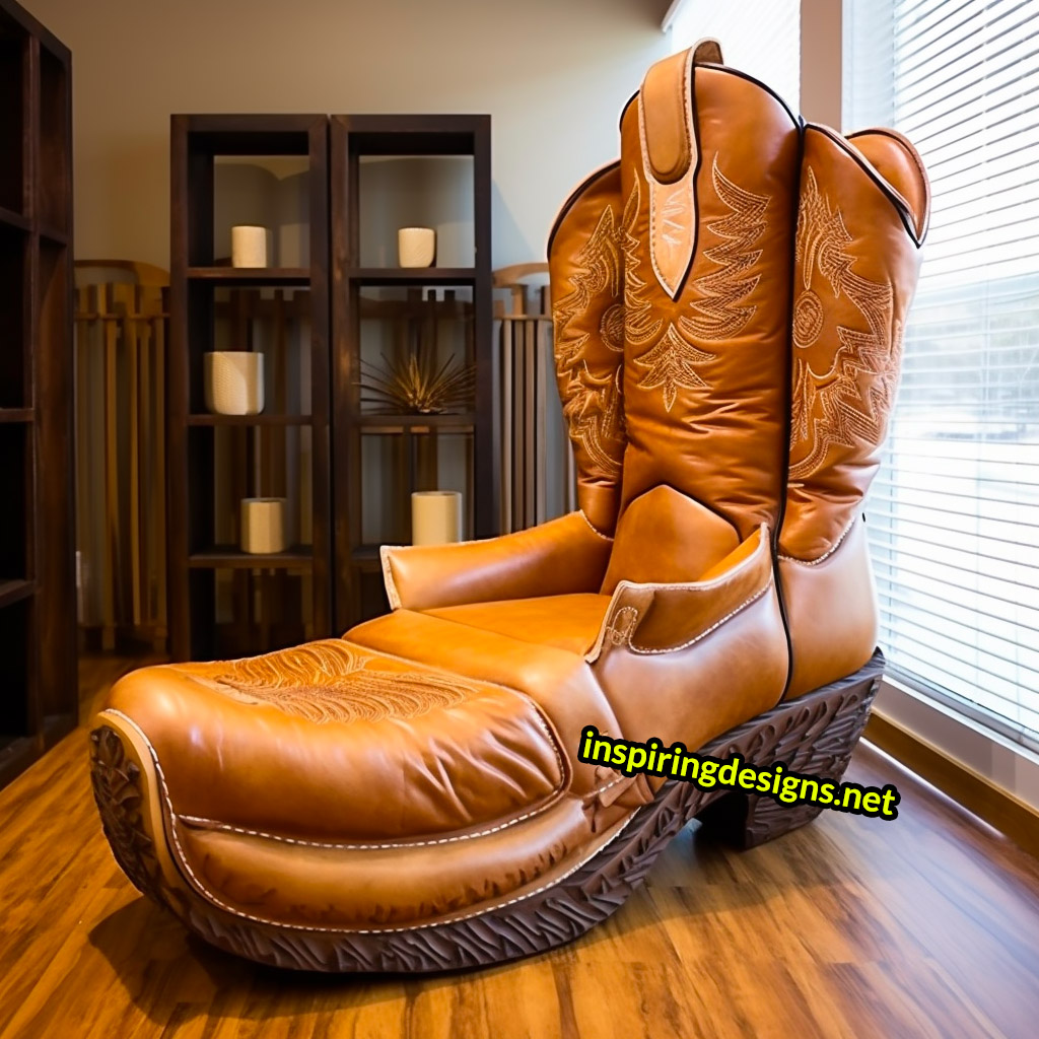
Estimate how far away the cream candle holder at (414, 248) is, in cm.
328.1
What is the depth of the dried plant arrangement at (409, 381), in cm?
351.8
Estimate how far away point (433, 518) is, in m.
3.232
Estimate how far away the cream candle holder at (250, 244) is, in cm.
326.4
